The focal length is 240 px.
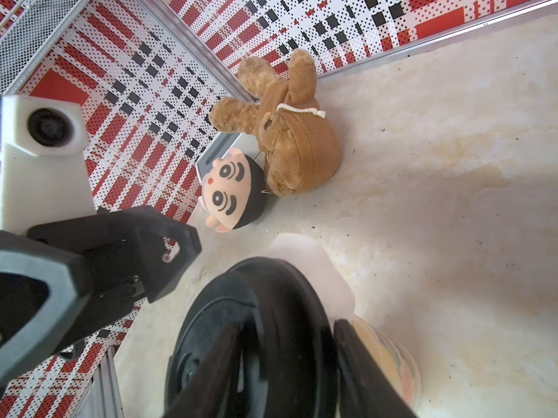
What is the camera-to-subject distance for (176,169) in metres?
0.68

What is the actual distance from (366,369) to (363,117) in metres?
0.37

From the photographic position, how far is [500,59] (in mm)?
273

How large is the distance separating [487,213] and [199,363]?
10.24 inches

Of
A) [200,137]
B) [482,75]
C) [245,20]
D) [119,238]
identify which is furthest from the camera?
[200,137]

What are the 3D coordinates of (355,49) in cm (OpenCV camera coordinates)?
(15.7, -30.4, 48.3)

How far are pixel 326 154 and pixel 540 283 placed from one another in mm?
237

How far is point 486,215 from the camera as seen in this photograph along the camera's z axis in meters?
0.22

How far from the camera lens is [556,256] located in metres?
0.18

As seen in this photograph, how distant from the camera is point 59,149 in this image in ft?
0.50

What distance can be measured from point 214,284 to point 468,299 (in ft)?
0.70

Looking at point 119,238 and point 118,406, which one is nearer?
point 119,238

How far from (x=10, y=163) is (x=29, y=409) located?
68.6 cm

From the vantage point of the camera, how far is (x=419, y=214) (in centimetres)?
25.7

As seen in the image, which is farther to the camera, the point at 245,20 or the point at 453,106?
the point at 245,20

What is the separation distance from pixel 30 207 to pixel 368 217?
0.971 ft

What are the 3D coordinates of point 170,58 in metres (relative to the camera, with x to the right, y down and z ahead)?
(-0.281, -0.367, 0.629)

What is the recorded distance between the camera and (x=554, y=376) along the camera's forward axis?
155 mm

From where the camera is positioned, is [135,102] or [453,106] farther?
[135,102]

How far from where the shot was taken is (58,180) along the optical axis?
151mm

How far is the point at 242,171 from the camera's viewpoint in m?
0.40

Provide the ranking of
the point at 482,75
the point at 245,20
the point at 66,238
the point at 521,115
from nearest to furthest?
the point at 66,238, the point at 521,115, the point at 482,75, the point at 245,20

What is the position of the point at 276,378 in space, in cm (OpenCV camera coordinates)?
(-0.1, 4.9, 7.6)
